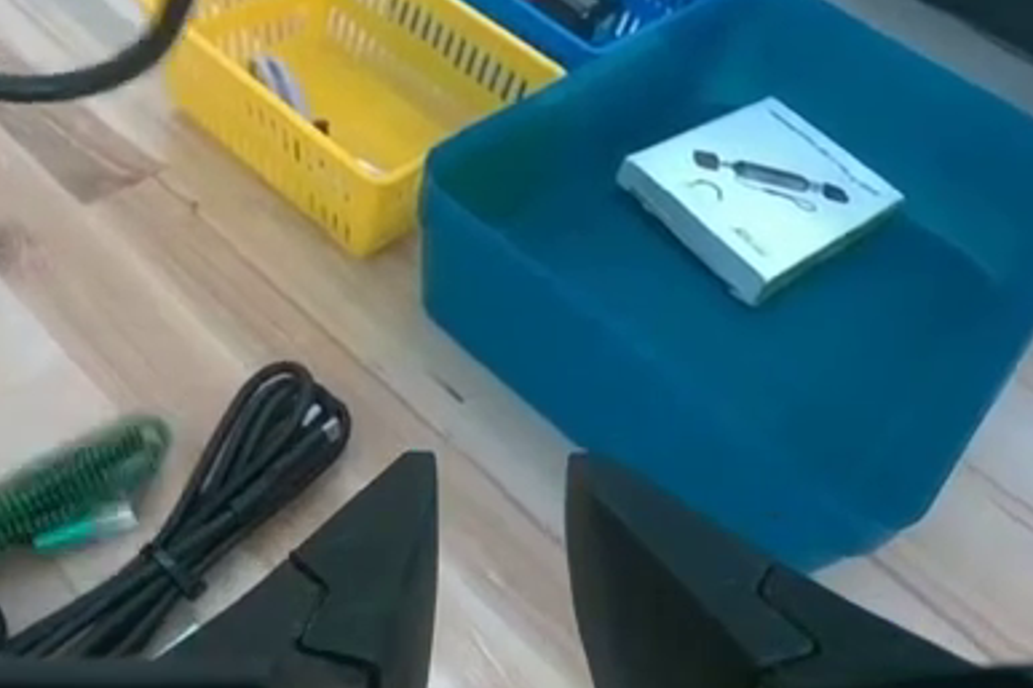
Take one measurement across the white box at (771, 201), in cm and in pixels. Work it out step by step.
Physical span: about 8.2 cm
Endpoints: (696, 129), (826, 253)
Apparent span = sqrt((826 - 696)^2 + (253 - 129)^2) = 180 px
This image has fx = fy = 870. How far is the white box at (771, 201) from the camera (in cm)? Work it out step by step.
Depth = focal length * physical span / apparent span = 870 * 8.2 / 180 = 39.6 cm
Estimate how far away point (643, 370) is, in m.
0.258
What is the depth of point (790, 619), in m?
0.065
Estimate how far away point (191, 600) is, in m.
0.254
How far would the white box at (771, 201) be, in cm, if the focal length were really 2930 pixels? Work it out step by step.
Depth = focal length * physical span / apparent span = 2930 * 8.2 / 180 = 133.5 cm
